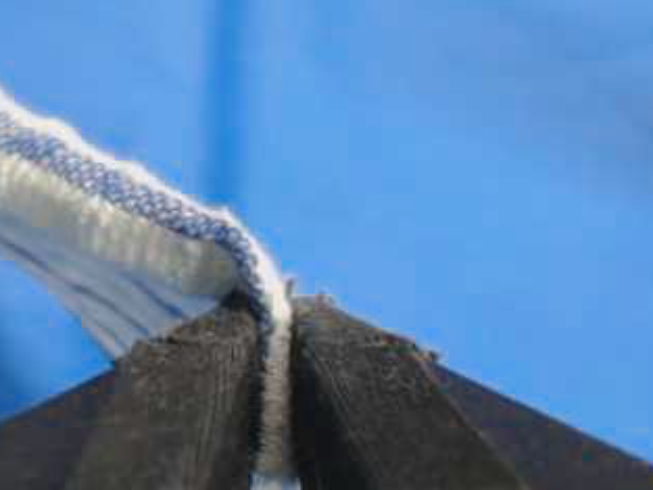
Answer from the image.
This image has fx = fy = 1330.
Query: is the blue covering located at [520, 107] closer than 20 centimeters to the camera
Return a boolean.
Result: False
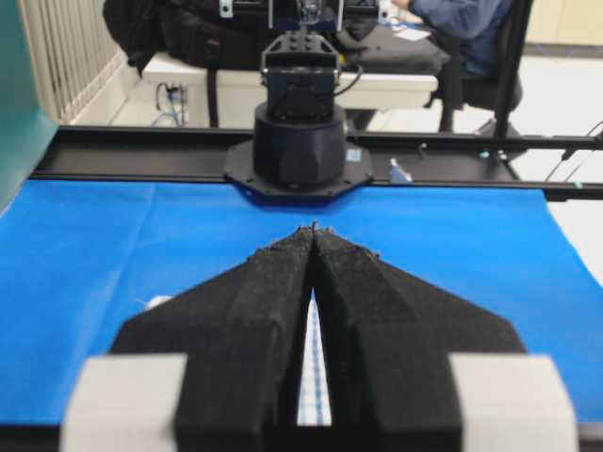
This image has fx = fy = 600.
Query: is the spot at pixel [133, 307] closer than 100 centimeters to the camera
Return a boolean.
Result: True
